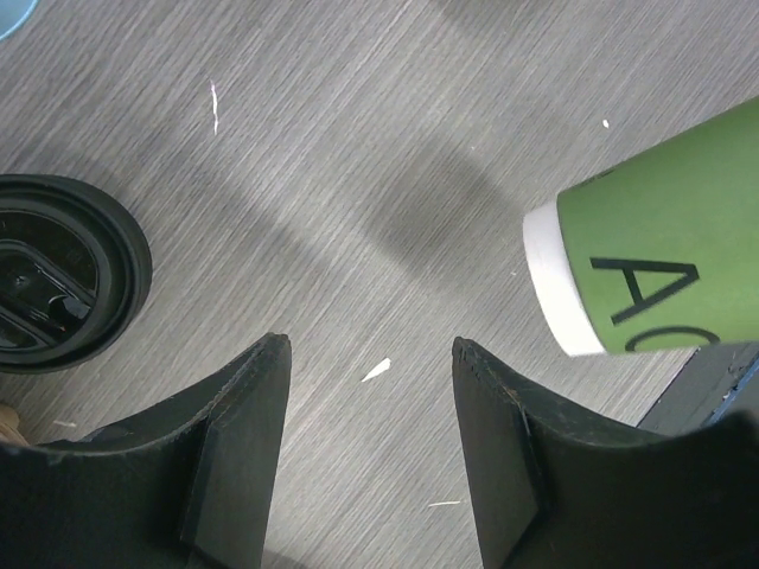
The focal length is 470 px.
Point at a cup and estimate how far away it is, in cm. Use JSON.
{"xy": [642, 251], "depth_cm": 14.0}
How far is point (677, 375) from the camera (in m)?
0.365
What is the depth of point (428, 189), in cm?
27.7
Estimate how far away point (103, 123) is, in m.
0.225
